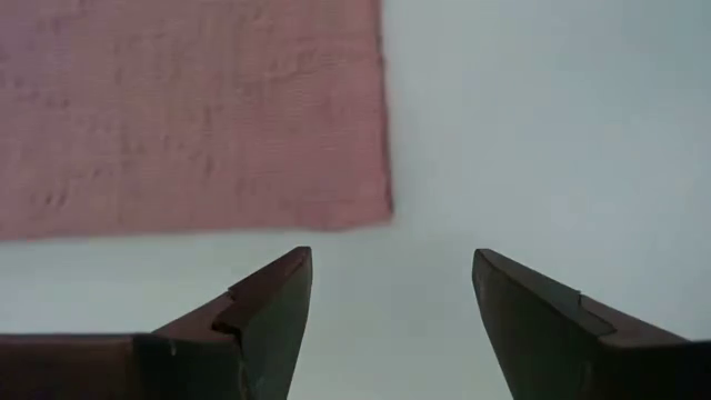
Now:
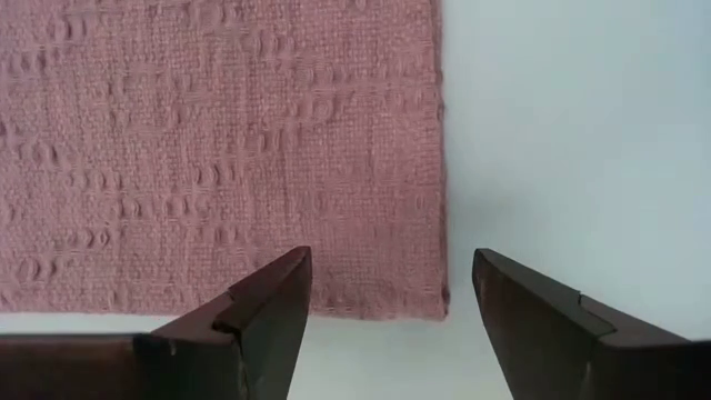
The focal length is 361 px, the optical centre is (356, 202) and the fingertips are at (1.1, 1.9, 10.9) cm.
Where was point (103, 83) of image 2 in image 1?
[111, 43]
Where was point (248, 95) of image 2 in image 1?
[233, 52]
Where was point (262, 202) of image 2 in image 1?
[244, 139]
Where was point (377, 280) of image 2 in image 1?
[333, 195]
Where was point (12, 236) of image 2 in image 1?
[24, 171]
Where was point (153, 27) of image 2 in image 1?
out of view
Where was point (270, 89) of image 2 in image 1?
[251, 48]
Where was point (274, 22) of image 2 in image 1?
out of view
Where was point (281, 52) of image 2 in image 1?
[261, 18]
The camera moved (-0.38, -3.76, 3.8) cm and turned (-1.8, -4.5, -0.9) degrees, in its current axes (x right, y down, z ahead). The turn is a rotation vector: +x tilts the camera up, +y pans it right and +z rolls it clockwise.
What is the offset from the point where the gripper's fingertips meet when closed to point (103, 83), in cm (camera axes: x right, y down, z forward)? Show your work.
Same point in image 1: (111, 43)
Lens distortion: small
Without the rotation = (111, 43) rotated by (1.8, 4.5, 0.9) degrees = (150, 34)
Parallax in y = 34 − 83 = -49 px
Pixels from centre = 34 − 202 = -168 px
Depth = (focal length × move down − pixels from centre × move ahead) / parallax = (361 × (-3.76) − (-168) × 3.8) / (-49) = (-1357.36 − (-638.4)) / (-49) = -718.96 / (-49) = 14.7 cm
Right of the camera ≈ -10.5 cm
Down from the camera ≈ -4.9 cm
From the fingertips = (right, down, depth) − fingertips = (-10.5, -4.9, 14.7) − (1.1, 1.9, 10.9) = (-11.6, -6.8, 3.8) cm
Would the fingertips close on that exact spot? no
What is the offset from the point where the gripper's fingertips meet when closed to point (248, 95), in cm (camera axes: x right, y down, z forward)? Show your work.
Same point in image 1: (233, 52)
Lens distortion: small
Without the rotation = (233, 52) rotated by (1.8, 4.5, 0.9) degrees = (265, 40)
Parallax in y = 40 − 95 = -55 px
Pixels from centre = 40 − 202 = -162 px
Depth = (focal length × move down − pixels from centre × move ahead) / parallax = (361 × (-3.76) − (-162) × 3.8) / (-55) = (-1357.36 − (-615.6)) / (-55) = -741.76 / (-55) = 13.5 cm
Right of the camera = (x − centre x) × depth / focal length = (248 − 356) × 13.5 / 361 = -4.0 cm
Down from the camera = (y − centre y) × depth / focal length = (95 − 202) × 13.5 / 361 = -4.0 cm
From the fingertips = (right, down, depth) − fingertips = (-4.0, -4.0, 13.5) − (1.1, 1.9, 10.9) = (-5.1, -5.9, 2.6) cm
Would the fingertips close on that exact spot? no
